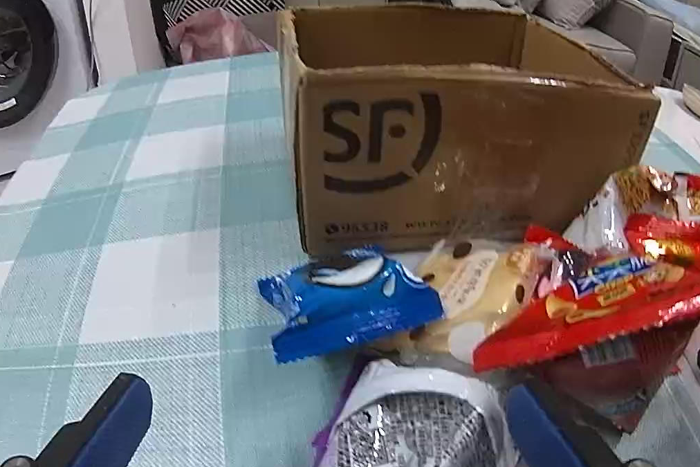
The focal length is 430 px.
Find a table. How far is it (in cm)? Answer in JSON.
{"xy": [120, 210], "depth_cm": 34.5}
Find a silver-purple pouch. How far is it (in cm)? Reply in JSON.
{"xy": [410, 452], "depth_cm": 14.6}
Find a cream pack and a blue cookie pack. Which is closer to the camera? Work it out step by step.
Cream pack: pixel (469, 286), depth ~ 22.2 cm
Blue cookie pack: pixel (351, 304), depth ~ 20.0 cm
Depths: 20.0 < 22.2
Closer: blue cookie pack
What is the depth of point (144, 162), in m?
0.404
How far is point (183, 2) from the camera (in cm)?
176.2
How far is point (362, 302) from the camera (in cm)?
20.1
